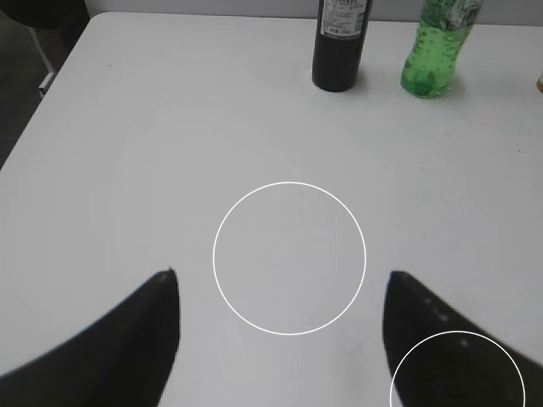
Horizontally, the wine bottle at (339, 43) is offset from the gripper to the right.
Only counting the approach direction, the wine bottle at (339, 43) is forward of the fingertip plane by 0.413 metres.
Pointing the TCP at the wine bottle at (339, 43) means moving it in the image up.
